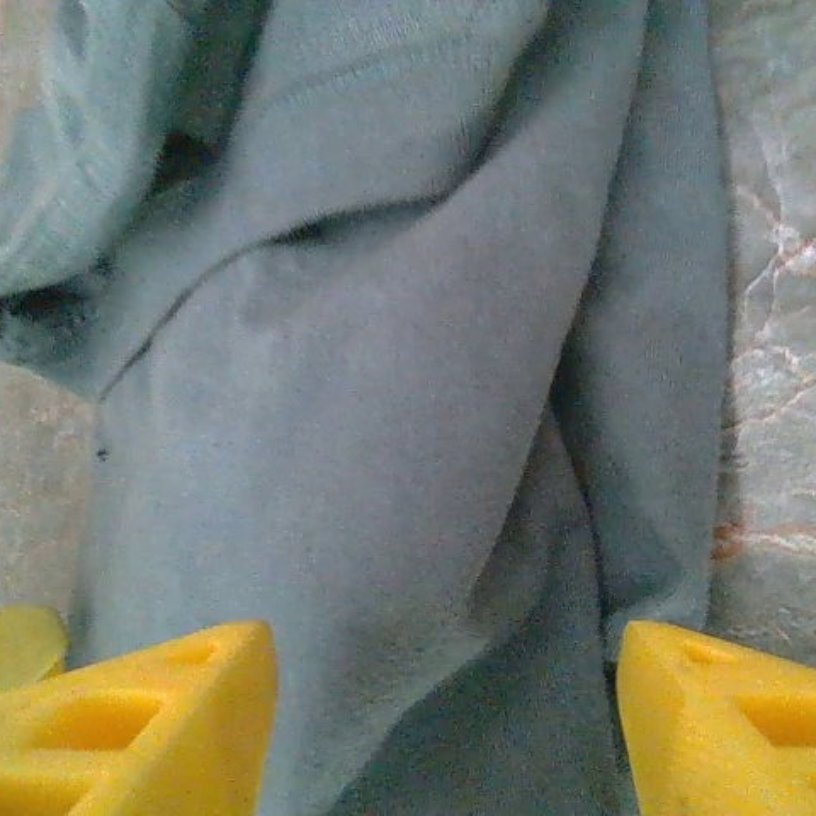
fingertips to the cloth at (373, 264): 2.7 in.
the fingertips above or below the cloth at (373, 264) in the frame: Below.
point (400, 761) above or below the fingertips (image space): Below.
